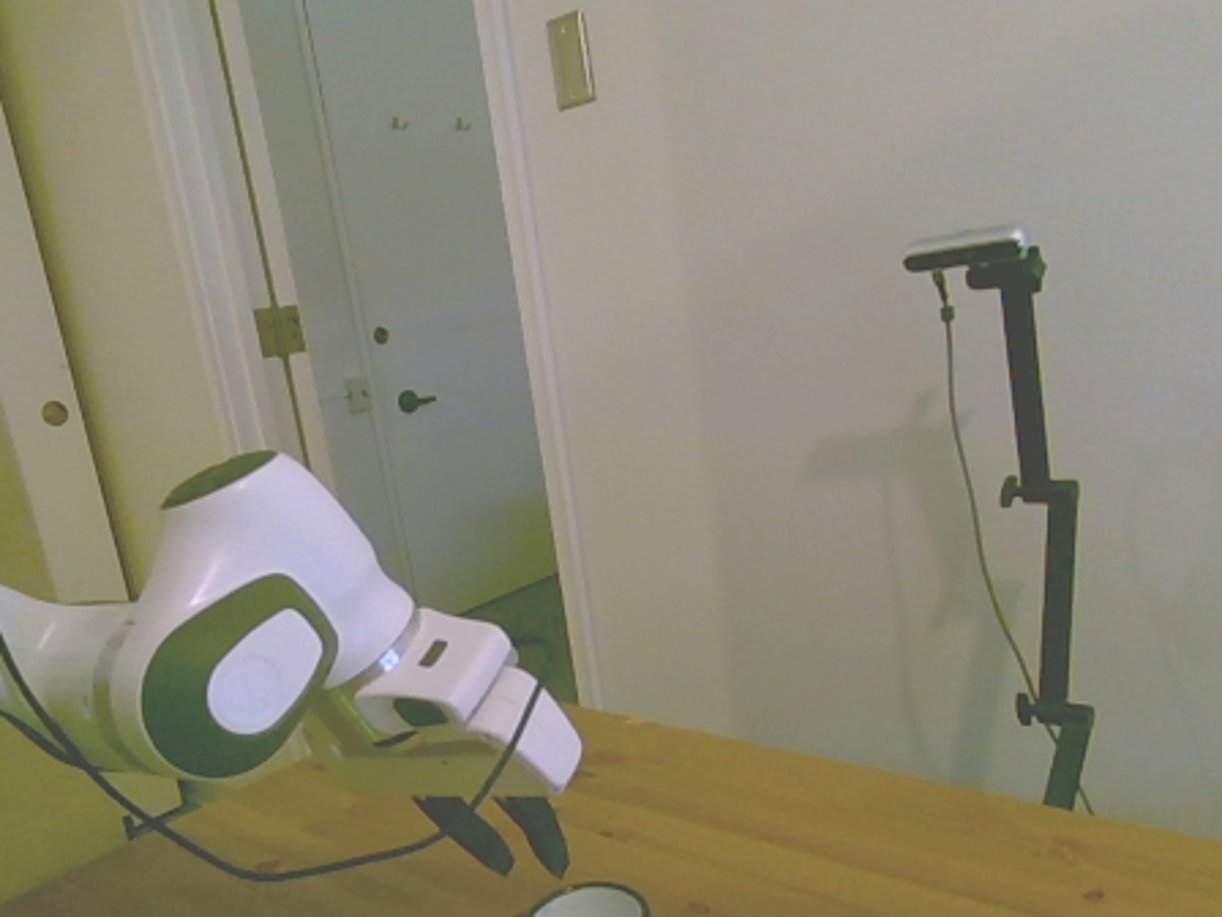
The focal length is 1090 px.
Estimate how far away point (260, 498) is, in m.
0.573
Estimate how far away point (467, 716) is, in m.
0.611
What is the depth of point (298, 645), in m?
0.562
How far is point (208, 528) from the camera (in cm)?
56.2
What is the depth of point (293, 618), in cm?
56.1
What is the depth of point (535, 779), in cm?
64.8
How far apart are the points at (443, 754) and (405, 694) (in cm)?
7.3
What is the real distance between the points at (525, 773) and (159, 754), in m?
0.206
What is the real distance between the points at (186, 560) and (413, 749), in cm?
19.8
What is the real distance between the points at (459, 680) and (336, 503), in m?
0.122
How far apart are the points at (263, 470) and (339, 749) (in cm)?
22.8
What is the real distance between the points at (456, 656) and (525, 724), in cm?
5.6
